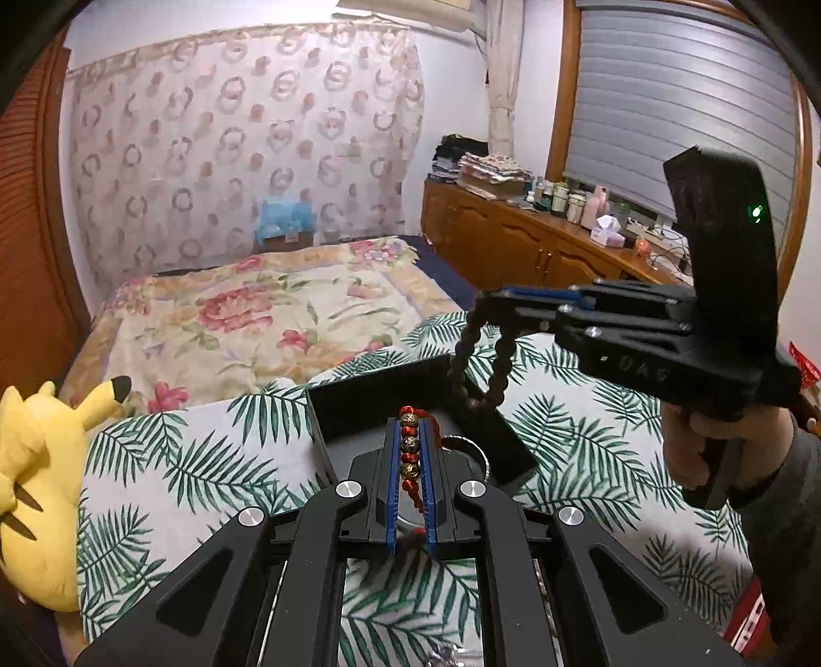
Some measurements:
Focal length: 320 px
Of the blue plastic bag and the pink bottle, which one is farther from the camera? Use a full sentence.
Of the pink bottle and the blue plastic bag, the more remote from the camera is the blue plastic bag.
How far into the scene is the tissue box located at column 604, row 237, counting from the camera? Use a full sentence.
The camera sees the tissue box located at column 604, row 237 at a depth of 110.1 centimetres.
